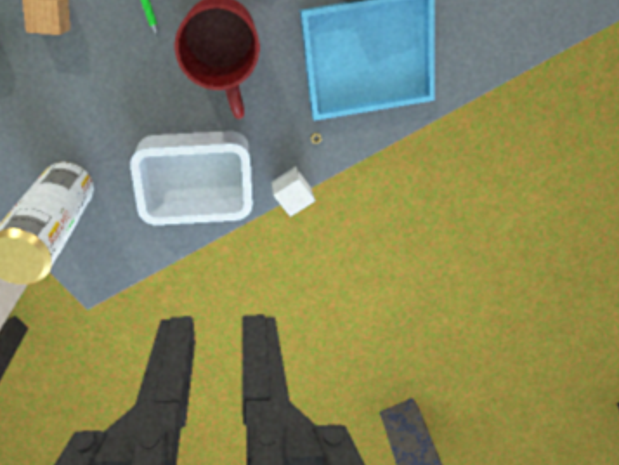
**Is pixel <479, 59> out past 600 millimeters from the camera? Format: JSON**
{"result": false}

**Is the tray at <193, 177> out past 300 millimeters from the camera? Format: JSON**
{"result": true}

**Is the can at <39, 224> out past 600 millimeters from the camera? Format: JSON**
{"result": false}

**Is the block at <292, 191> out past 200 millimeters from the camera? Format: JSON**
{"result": true}

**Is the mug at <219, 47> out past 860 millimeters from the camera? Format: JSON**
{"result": false}

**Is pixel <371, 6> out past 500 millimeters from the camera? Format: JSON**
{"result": false}

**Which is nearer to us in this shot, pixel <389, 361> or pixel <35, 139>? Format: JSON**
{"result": "pixel <35, 139>"}

